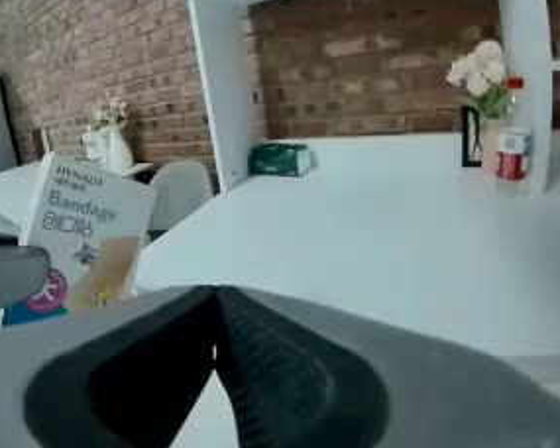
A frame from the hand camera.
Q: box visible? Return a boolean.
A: true
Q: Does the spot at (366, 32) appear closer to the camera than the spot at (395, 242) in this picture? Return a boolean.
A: false
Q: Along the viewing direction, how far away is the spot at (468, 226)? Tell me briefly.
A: 50.5 cm from the camera.
